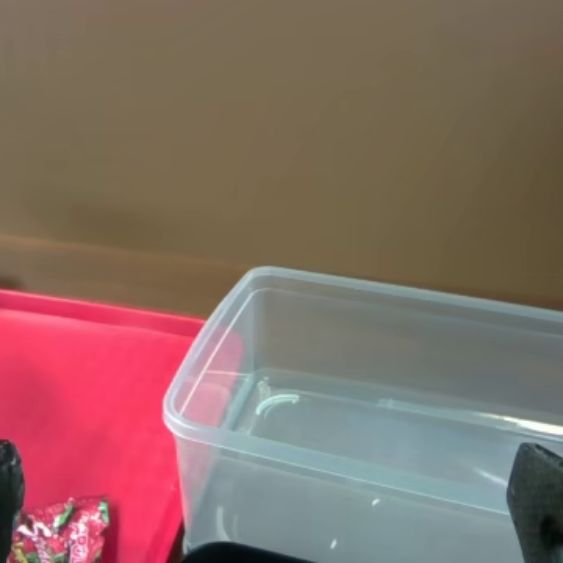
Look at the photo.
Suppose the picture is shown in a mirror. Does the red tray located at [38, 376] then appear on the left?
no
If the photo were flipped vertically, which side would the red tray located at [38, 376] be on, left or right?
left
